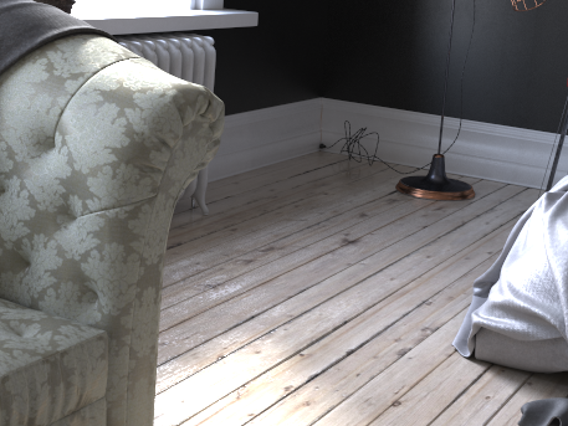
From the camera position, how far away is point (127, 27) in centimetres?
455

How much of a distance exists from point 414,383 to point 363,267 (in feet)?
3.81

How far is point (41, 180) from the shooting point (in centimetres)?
256

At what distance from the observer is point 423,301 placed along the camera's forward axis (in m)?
4.13

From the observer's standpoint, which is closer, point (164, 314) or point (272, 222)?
point (164, 314)

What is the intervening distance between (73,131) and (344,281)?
1.97 m

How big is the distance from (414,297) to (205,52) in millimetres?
1560

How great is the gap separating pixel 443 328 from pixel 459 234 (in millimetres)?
1325

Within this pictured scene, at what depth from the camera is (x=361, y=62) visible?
6637mm

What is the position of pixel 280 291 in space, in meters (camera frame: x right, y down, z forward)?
(-0.01, 0.29, 4.15)

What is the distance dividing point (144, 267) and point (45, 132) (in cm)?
39

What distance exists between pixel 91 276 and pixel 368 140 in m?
4.30

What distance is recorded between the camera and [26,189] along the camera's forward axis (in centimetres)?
258

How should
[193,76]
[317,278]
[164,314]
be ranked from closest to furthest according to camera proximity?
[164,314] < [317,278] < [193,76]

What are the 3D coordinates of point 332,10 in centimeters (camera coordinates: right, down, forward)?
(29, -123, 667)

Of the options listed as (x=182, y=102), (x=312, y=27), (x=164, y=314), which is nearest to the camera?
(x=182, y=102)

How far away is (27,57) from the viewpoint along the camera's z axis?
2643 mm

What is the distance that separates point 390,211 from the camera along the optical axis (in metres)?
5.44

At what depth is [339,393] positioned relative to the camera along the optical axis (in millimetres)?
3268

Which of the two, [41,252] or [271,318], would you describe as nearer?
[41,252]

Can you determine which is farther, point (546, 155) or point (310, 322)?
point (546, 155)

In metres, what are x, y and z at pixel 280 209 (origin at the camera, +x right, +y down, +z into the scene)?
(-0.02, -0.02, 5.35)

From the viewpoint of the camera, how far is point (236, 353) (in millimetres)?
3527
